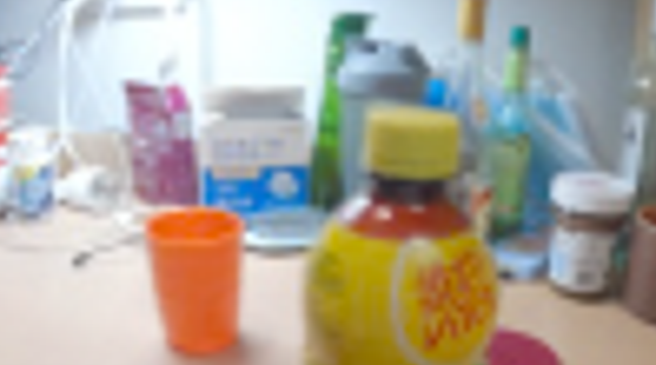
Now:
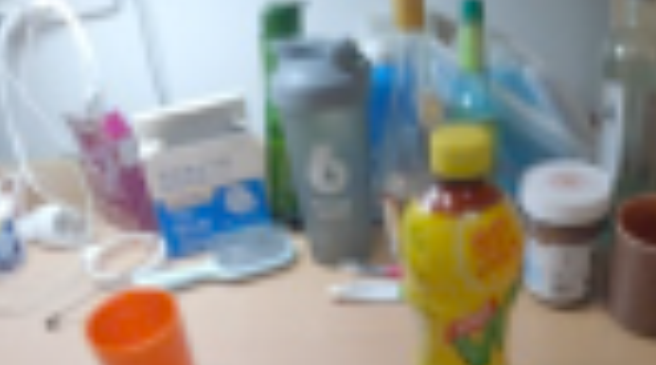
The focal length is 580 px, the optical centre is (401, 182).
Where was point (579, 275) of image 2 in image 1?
[600, 267]
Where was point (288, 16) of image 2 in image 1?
[355, 26]
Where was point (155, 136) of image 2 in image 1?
[216, 108]
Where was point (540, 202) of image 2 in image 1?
[570, 195]
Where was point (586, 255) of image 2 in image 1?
[608, 248]
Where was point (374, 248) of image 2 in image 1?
hidden
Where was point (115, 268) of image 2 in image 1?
hidden
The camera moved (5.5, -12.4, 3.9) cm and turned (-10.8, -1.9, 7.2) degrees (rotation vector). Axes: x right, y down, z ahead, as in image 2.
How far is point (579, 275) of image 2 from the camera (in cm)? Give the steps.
In image 1: (600, 267)
Lens distortion: too large to triangulate
Depth by eye ≈ 47.7 cm
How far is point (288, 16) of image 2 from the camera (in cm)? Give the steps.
In image 1: (355, 26)
Lens distortion: too large to triangulate
Depth by eye ≈ 56.1 cm
